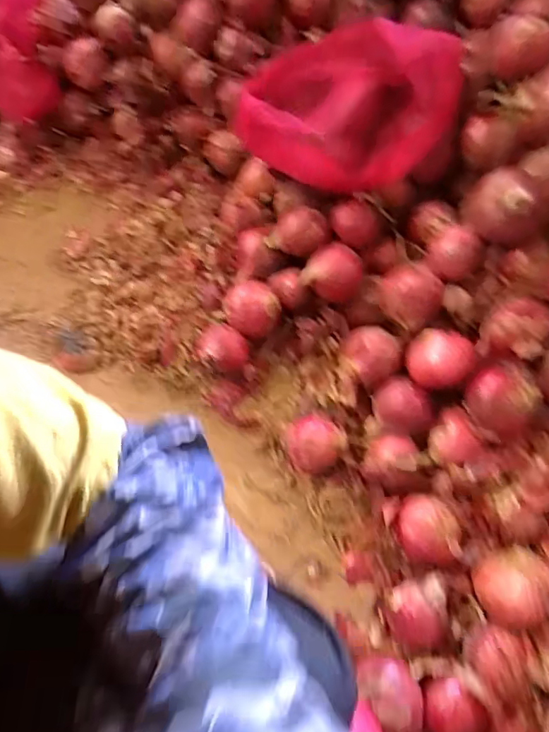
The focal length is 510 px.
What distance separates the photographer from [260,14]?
0.821m

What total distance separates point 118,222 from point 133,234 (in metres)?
0.042

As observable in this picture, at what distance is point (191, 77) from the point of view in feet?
2.786

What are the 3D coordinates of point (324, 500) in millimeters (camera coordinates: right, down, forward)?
(69, 185, 704)

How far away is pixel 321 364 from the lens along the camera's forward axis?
771mm

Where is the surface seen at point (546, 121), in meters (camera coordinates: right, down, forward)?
(0.336, -0.302, 0.630)

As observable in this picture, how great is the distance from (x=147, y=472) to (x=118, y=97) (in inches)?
33.76

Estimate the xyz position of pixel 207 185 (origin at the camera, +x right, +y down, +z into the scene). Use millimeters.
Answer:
(-120, -324, 902)

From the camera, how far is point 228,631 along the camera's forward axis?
0.201 m

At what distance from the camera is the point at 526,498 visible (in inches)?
24.75

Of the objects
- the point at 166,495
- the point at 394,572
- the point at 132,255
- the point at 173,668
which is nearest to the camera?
the point at 173,668

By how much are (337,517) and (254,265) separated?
405 millimetres

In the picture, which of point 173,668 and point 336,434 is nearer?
point 173,668

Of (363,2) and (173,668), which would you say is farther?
(363,2)

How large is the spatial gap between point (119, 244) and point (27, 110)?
400 millimetres

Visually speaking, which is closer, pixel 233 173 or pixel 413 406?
pixel 413 406

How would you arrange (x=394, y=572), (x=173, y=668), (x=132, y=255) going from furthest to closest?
(x=132, y=255) → (x=394, y=572) → (x=173, y=668)

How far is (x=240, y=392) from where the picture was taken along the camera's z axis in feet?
2.511

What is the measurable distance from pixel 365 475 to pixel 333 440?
6.0 cm

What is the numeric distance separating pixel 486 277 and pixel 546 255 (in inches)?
2.95

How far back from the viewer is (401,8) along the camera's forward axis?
73.1cm

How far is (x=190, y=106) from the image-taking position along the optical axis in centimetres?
86.0

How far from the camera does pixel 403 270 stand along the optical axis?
2.266 feet
